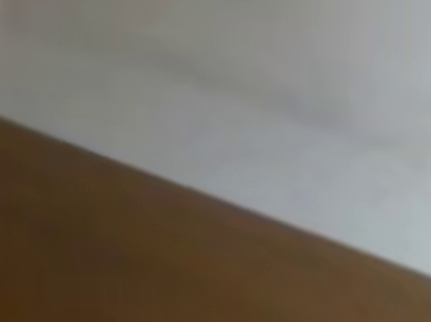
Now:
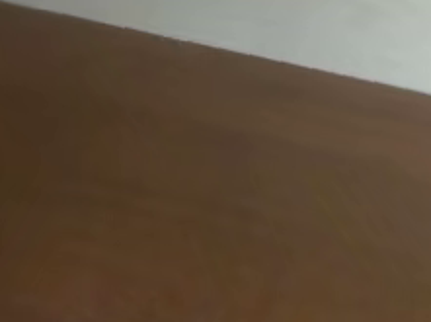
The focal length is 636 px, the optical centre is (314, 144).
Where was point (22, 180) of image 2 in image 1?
out of view
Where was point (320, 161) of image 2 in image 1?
out of view
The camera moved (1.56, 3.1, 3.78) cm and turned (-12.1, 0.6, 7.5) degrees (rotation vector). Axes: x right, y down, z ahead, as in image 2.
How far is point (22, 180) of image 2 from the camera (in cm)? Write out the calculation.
In image 1: out of view, so can't triangulate
Depth ≈ 41.0 cm
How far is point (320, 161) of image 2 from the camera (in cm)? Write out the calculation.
In image 1: out of view, so can't triangulate
Depth ≈ 48.7 cm
